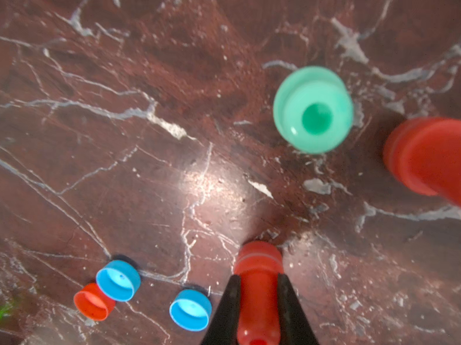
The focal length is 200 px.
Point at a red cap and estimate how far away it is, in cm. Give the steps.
Location: (95, 305)
Edge pixels: (80, 290), (107, 316)
Span in pixels = sqrt((107 - 80)**2 + (316 - 290)**2) = 37 px
True span ~ 2.6 cm
Depth = focal length * true span / span in pixels = 200 * 2.6 / 37 = 14.1 cm
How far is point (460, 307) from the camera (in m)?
0.105
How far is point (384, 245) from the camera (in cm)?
10.0
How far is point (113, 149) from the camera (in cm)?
10.5
